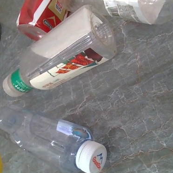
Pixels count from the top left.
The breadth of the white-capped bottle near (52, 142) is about 5 cm.
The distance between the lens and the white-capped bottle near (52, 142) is 20 cm.
